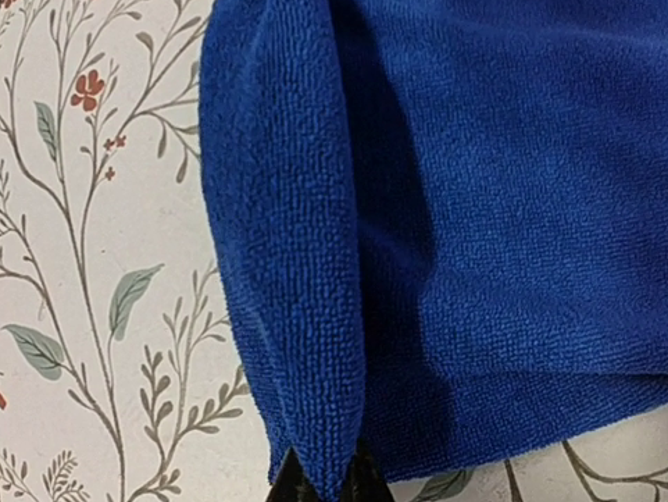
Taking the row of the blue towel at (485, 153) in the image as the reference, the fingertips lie below it.
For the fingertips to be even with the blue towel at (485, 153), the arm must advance 4.5 cm.
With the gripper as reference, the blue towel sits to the right.
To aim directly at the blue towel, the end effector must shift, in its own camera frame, up.
